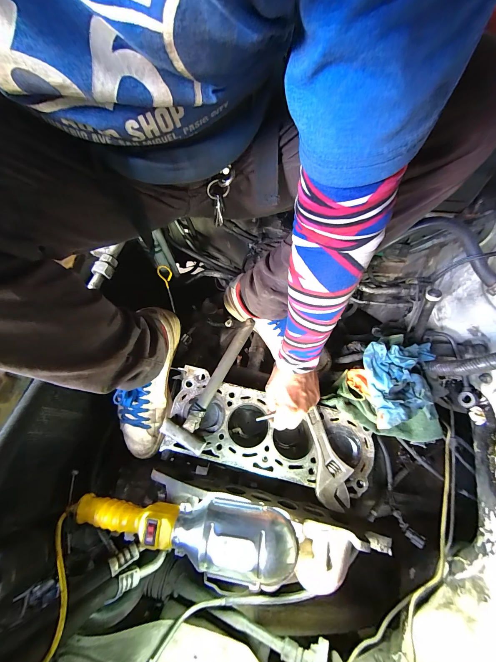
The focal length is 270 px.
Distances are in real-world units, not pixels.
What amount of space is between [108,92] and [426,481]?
762mm

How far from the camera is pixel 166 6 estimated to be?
13.9cm

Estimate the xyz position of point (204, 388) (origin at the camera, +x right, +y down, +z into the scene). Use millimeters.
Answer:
(-83, 109, 506)

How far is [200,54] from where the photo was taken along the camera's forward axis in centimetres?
16.4

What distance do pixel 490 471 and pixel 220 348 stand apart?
507 millimetres

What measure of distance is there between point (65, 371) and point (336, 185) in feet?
1.039

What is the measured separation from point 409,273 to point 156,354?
1.940ft

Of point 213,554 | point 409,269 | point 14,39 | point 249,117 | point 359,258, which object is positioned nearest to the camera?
point 14,39

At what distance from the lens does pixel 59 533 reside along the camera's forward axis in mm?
377

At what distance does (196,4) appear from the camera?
138 mm

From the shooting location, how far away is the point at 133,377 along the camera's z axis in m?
0.409

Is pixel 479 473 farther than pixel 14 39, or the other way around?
pixel 479 473

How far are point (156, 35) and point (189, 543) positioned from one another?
47.8cm

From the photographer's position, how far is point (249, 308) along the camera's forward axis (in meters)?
0.528

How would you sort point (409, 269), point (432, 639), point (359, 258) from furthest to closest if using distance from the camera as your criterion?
point (409, 269)
point (432, 639)
point (359, 258)

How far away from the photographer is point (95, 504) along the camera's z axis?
393 mm

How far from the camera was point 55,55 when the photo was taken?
0.504 ft

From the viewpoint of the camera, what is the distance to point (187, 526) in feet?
1.142

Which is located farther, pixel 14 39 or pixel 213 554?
pixel 213 554

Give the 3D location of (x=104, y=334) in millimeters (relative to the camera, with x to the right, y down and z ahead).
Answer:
(-181, 5, 337)

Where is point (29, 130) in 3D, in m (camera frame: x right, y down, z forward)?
(-0.184, -0.168, 0.225)

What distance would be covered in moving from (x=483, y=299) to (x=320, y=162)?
400 mm

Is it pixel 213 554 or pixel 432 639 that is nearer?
pixel 213 554
